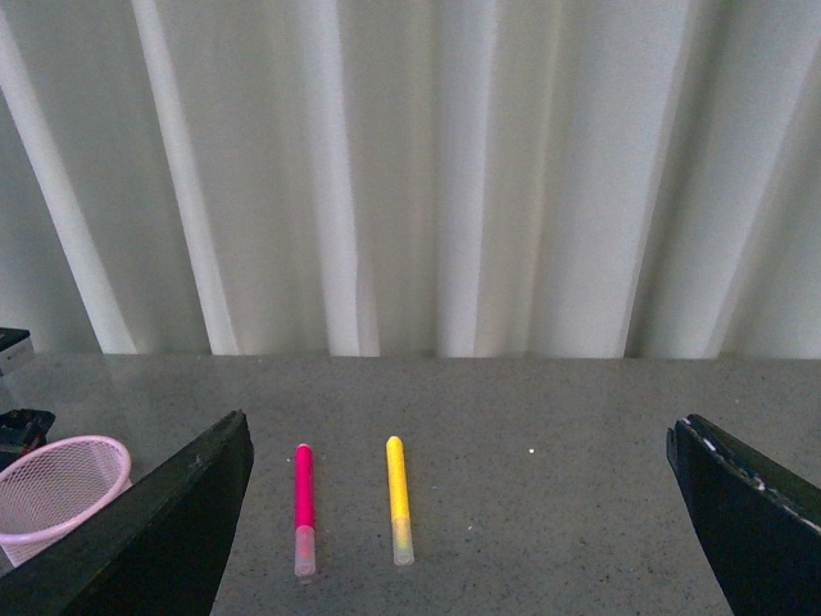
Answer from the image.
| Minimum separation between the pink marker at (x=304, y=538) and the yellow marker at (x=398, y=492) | 61mm |
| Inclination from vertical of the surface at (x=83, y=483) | 26° |
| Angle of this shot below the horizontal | 27° |
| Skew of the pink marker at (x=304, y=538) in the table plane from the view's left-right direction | 79° |
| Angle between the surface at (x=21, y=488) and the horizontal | 77° |
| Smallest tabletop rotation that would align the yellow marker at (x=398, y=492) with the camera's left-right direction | 85° |
